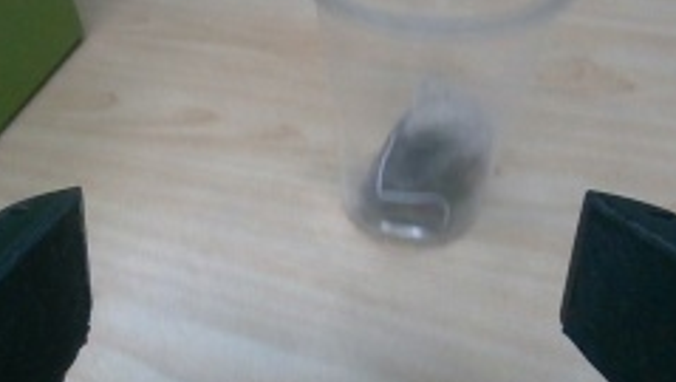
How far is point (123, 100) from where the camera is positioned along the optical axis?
27.1 centimetres

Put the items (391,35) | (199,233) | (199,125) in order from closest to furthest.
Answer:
(391,35)
(199,233)
(199,125)

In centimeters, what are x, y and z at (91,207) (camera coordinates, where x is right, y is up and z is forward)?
(-9.5, -0.7, 22.8)

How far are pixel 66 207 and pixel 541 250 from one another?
0.553ft

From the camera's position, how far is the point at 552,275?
0.206 meters

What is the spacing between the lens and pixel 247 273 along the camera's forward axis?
0.207m

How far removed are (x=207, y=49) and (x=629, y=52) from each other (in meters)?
0.190

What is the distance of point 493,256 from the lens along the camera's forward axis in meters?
0.211

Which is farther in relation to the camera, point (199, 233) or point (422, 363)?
point (199, 233)

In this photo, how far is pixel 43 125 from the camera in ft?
0.853

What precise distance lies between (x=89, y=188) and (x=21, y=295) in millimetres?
177

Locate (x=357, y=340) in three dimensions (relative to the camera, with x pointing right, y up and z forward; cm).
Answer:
(0.6, -4.6, 19.0)

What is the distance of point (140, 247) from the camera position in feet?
0.702

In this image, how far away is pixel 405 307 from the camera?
0.650 feet

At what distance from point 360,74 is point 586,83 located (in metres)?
0.148

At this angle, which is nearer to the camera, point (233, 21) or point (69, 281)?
point (69, 281)

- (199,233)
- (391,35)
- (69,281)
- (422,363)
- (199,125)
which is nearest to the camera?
(69,281)

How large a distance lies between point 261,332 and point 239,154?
0.269ft

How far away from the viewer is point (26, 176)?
0.782 feet

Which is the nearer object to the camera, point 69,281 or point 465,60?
point 69,281

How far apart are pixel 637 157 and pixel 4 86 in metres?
0.257

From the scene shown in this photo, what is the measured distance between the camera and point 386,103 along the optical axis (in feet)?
0.536

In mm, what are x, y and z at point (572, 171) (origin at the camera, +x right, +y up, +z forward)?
(85, 7, 237)
